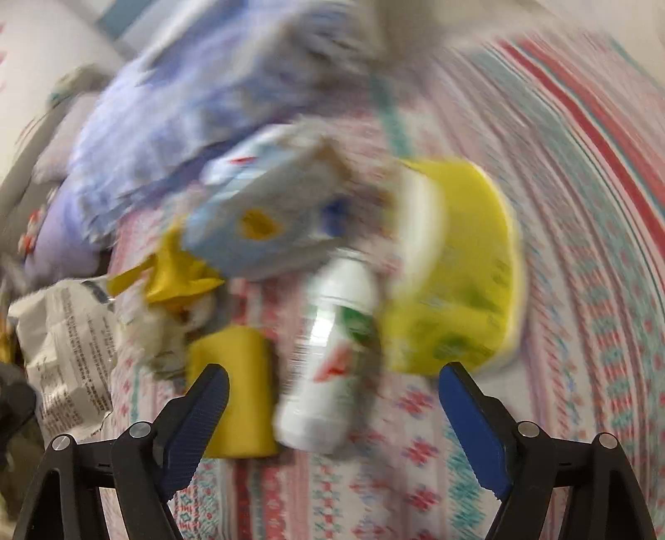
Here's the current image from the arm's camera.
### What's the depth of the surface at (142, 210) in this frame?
Roughly 44.8 centimeters from the viewpoint.

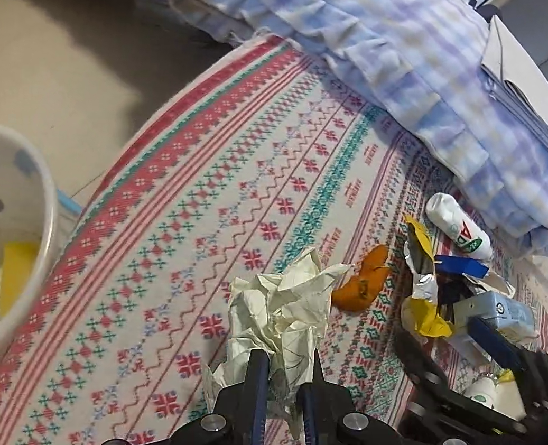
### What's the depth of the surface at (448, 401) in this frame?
Roughly 14.3 centimeters from the viewpoint.

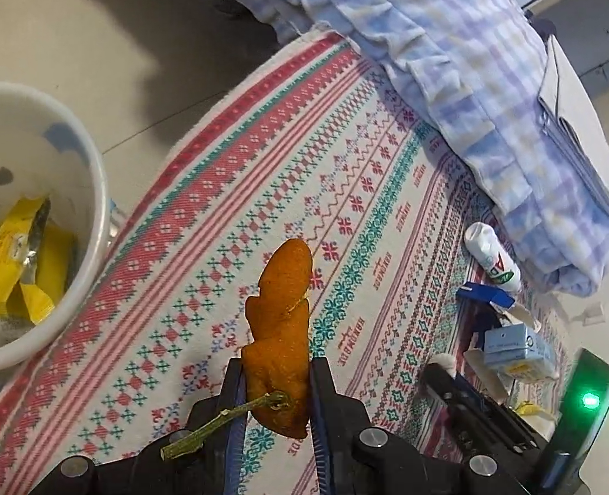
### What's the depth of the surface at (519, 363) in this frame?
Roughly 30.0 centimeters from the viewpoint.

